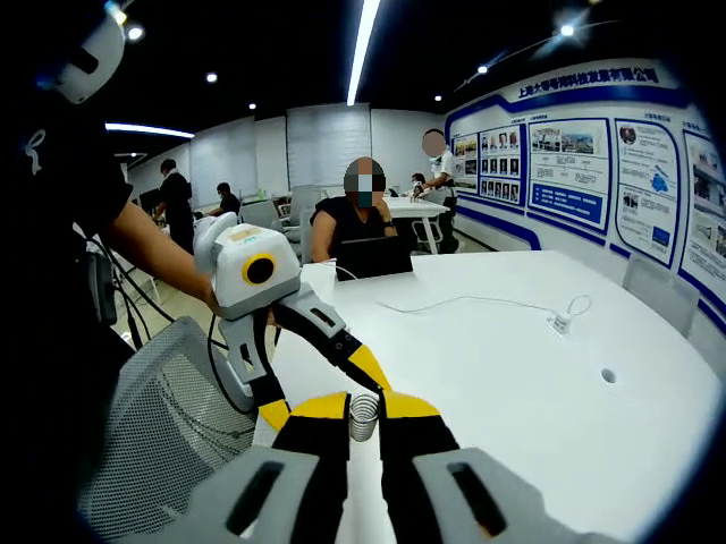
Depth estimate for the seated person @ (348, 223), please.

1.10 m.

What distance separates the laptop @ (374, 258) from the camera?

0.66 m.

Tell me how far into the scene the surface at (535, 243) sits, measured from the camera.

2.30 m.

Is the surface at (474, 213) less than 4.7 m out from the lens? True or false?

True.

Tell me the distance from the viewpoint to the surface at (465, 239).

4.01 m.

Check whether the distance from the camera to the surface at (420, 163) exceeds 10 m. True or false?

False.

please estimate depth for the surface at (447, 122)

3.86 m.

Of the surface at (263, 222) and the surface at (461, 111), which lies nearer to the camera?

The surface at (263, 222).

